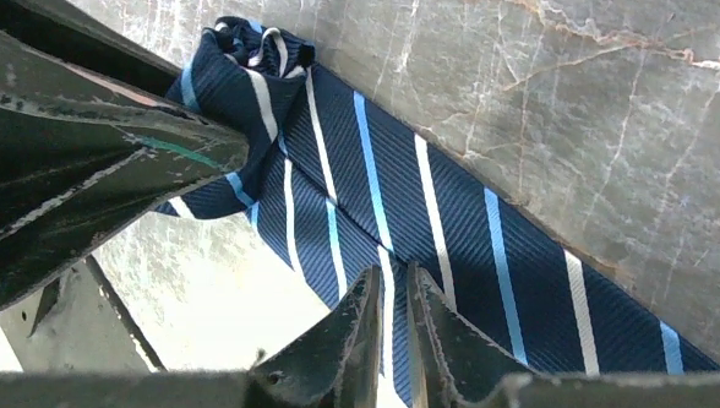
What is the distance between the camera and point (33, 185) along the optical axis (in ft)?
0.393

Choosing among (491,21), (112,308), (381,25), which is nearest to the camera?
(491,21)

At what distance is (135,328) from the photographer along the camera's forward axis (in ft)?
0.861

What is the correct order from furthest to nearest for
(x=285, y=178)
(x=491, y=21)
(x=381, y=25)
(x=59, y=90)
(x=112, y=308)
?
1. (x=112, y=308)
2. (x=285, y=178)
3. (x=381, y=25)
4. (x=491, y=21)
5. (x=59, y=90)

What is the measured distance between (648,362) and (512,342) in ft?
0.107

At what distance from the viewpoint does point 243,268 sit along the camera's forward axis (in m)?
0.205

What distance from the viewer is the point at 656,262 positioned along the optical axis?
0.371ft

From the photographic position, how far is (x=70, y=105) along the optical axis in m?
0.102

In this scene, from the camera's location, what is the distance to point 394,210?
15.4cm

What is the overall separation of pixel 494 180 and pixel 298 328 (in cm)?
9.2

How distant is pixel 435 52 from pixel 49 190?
0.326 ft

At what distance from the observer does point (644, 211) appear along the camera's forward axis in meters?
0.114

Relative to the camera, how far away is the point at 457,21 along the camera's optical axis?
13.9cm

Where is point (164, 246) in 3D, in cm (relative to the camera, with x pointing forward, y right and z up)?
(23.7, -8.5, -1.9)

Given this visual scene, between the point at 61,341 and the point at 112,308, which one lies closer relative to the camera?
the point at 112,308

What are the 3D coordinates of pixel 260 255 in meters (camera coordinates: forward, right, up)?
(0.197, -0.036, -0.019)

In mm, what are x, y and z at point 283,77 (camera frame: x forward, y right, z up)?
(160, -22, 37)

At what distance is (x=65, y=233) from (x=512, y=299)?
4.46 inches

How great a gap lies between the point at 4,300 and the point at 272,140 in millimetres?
83

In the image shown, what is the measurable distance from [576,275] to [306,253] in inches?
3.52

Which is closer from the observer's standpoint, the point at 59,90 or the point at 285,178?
the point at 59,90

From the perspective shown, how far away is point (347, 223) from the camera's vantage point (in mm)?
166

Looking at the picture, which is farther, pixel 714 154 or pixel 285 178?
pixel 285 178
